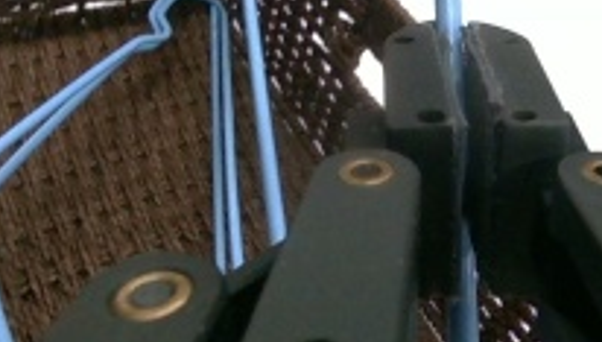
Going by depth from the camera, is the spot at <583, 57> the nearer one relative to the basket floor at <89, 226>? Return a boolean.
False

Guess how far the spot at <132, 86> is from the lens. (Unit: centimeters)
36.0

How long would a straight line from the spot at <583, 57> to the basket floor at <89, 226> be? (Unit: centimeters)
38.5

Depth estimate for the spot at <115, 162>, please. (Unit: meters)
0.326

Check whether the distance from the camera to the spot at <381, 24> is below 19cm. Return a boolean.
False

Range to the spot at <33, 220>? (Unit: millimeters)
300

